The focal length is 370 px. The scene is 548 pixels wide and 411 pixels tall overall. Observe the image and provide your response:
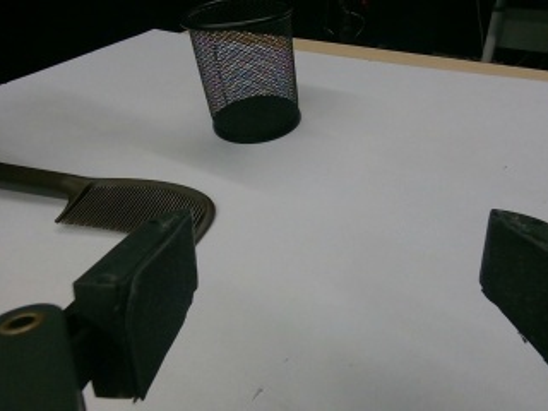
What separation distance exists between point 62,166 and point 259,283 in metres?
0.227

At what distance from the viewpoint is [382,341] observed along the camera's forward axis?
0.175 m

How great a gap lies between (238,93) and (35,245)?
0.179 metres

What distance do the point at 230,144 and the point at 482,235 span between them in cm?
21.3

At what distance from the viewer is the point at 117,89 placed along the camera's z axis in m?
0.455

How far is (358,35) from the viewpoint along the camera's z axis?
191.9cm

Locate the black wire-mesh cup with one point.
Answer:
(244, 69)

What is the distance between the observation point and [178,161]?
0.318 m

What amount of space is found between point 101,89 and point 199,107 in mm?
147

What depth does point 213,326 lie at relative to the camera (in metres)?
0.195

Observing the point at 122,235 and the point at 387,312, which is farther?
the point at 122,235

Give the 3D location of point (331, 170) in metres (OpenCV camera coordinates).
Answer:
(0.044, -0.027, 0.283)

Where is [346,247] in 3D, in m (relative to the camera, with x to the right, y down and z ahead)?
(0.044, 0.025, 0.223)

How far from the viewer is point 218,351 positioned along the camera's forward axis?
18.4cm

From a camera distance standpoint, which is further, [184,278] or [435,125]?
[435,125]

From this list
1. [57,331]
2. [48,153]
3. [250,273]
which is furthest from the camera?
[48,153]

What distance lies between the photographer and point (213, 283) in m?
0.217

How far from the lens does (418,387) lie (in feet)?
0.513
